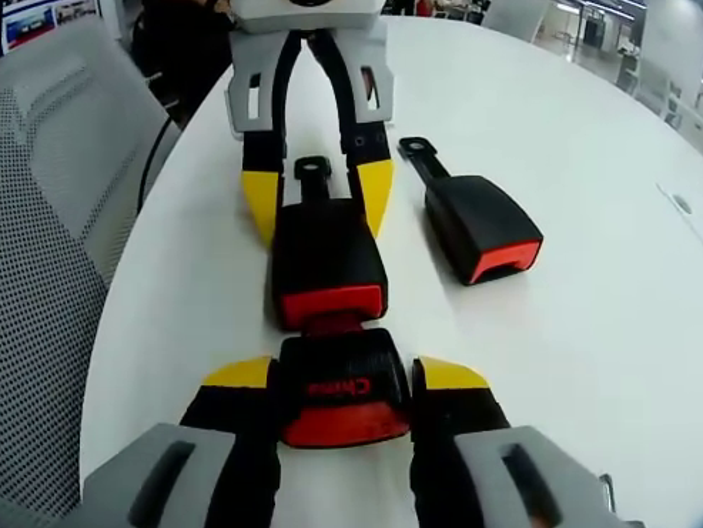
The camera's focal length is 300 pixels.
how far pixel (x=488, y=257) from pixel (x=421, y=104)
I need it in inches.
approximately 10.7 in

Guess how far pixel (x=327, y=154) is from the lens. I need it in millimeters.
approximately 254 mm

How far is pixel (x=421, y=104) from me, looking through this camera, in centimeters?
approximately 33.3 cm

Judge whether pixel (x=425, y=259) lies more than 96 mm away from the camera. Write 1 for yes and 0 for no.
1

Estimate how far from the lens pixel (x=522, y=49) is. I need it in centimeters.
approximately 72.4 cm

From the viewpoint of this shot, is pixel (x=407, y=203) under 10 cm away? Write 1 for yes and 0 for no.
0

